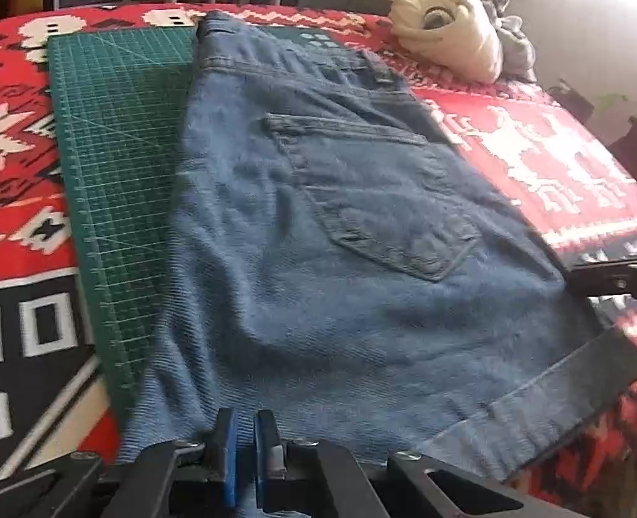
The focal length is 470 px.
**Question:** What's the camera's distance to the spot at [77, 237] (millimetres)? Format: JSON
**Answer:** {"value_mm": 203}

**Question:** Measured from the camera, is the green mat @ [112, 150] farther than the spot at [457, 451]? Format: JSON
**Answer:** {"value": true}

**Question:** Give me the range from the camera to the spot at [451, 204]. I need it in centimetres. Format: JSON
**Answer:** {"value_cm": 27.7}

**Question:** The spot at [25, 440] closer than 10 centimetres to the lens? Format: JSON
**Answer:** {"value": false}

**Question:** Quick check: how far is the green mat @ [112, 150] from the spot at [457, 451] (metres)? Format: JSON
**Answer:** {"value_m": 0.242}

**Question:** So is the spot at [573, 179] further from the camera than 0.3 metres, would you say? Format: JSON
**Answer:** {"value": true}

